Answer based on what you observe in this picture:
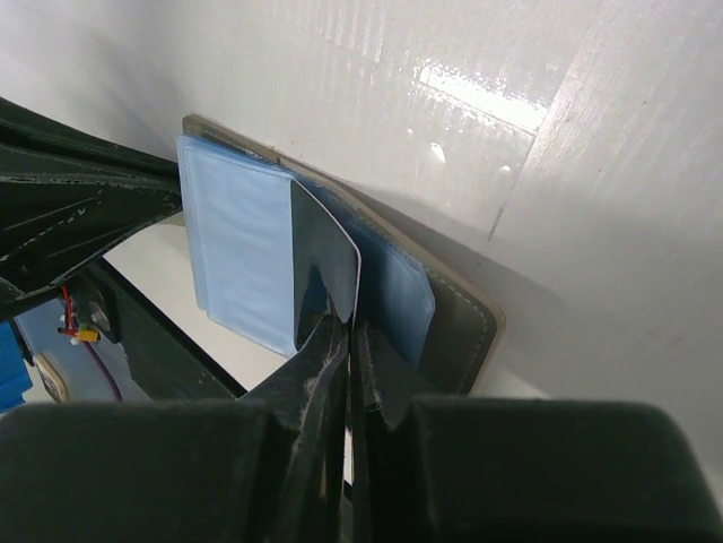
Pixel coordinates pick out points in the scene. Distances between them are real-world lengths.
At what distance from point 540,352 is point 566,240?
38 millimetres

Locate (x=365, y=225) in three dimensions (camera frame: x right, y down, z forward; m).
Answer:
(0.002, -0.014, 0.143)

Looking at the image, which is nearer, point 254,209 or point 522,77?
point 522,77

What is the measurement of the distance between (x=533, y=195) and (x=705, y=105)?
0.038 metres

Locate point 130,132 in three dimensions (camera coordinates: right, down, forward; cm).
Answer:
(-11.7, -6.9, 22.5)

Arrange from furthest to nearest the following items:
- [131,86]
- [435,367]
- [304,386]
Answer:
[131,86]
[435,367]
[304,386]

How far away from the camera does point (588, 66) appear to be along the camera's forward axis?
0.093 m

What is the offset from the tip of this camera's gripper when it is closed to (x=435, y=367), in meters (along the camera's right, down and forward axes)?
(0.029, 0.016, 0.004)

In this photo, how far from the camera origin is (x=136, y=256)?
297mm

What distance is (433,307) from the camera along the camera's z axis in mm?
130

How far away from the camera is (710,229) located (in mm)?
93

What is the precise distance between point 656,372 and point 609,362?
1.1 centimetres

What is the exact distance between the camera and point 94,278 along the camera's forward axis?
1.187 ft

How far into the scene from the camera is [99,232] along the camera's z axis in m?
0.189

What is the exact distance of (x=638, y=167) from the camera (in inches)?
3.77

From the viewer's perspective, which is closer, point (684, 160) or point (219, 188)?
point (684, 160)

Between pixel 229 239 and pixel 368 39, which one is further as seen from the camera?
pixel 229 239

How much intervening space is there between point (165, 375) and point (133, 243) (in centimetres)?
12.8

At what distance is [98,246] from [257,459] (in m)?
0.195

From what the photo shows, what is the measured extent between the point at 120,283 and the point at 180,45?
23.2 cm

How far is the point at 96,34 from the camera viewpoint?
20.4 centimetres

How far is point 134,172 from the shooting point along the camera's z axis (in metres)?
0.191

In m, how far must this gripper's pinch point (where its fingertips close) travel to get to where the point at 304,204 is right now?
0.045

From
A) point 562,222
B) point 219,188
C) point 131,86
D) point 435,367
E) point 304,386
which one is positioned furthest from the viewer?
point 131,86

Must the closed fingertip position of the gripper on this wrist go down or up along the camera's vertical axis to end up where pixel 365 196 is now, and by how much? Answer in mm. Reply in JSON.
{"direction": "up", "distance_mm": 42}

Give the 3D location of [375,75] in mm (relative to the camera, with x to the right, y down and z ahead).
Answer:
(5, -55, 125)

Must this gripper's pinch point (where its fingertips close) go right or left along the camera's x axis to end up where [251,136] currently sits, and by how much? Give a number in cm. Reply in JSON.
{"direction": "left", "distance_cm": 3.8}
